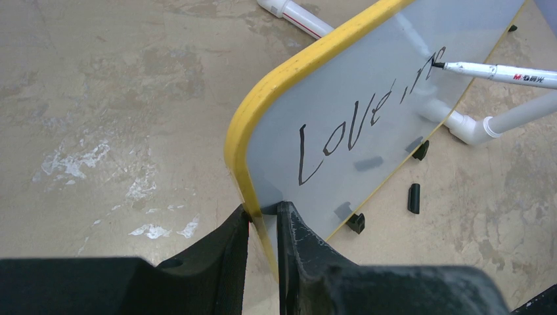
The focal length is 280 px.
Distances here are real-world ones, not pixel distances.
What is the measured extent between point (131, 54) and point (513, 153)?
600 mm

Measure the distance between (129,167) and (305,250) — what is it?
0.300 m

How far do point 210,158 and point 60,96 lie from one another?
18.7 cm

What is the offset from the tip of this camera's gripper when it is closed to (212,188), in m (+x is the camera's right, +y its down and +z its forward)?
(-0.076, 0.009, 0.188)

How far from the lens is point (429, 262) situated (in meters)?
0.375

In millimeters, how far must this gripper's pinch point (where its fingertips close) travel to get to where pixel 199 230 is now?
201

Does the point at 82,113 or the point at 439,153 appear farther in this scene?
the point at 439,153

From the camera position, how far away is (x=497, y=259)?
0.401 meters

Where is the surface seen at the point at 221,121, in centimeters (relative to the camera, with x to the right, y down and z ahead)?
(-7.9, -5.0, 36.2)

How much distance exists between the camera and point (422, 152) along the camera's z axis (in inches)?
15.78

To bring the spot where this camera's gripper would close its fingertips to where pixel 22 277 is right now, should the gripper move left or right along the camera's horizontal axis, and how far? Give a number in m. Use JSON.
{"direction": "left", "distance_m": 0.022}

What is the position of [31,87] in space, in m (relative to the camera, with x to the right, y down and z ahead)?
(-0.289, -0.083, 0.321)

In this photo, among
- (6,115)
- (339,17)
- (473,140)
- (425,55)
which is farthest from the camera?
(339,17)

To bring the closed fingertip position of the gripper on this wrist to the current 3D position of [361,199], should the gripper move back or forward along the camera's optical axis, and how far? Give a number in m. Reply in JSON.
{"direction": "forward", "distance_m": 0.178}

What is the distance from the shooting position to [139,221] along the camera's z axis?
30.9cm

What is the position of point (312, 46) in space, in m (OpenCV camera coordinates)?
(0.009, -0.035, 0.087)

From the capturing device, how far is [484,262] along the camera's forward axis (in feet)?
1.294

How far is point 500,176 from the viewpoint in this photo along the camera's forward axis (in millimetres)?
443

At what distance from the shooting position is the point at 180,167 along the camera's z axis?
335mm

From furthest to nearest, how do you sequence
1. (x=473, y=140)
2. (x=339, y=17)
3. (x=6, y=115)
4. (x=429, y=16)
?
(x=339, y=17)
(x=473, y=140)
(x=6, y=115)
(x=429, y=16)

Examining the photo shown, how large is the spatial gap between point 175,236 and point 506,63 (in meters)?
0.633

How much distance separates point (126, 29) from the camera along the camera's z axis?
0.367m

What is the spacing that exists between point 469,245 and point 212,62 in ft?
1.446

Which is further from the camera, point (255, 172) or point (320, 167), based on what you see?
point (320, 167)

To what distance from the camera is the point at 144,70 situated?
0.357m

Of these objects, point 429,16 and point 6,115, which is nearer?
point 429,16

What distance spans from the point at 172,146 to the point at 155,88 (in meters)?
0.080
